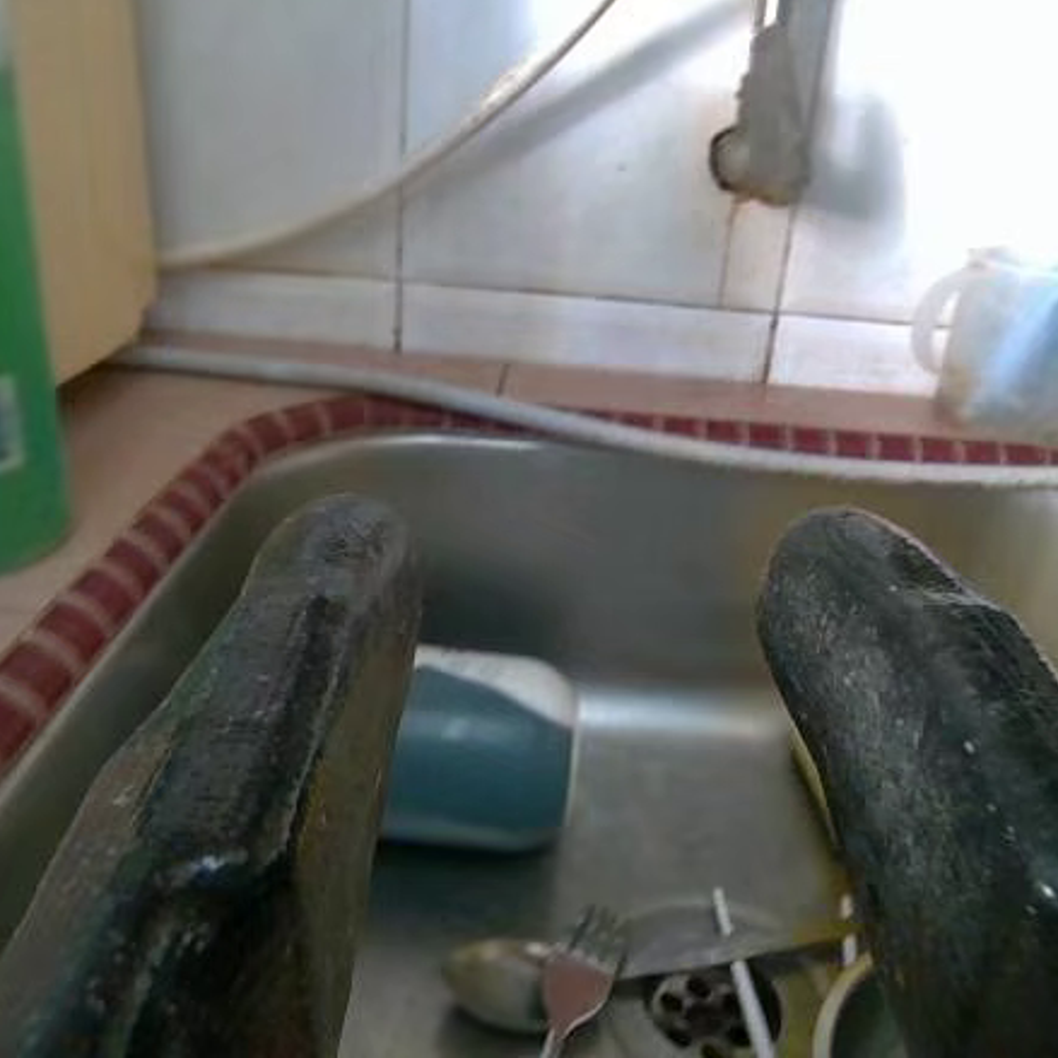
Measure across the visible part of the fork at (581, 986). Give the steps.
True size ≈ 2.4 cm
Edge pixels: (543, 967), (605, 998)
Apparent size = √((605 - 543)² + (998 - 967)²) = 69 px
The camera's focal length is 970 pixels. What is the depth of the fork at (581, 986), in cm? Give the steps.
Distance = focal length · true size / apparent size = 970 · 2.4 / 69 = 33.7 cm
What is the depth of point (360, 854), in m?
0.074
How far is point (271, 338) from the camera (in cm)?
49.7
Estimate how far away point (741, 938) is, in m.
0.365
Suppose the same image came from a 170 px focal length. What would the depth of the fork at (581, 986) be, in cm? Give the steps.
Distance = focal length · true size / apparent size = 170 · 2.4 / 69 = 5.9 cm
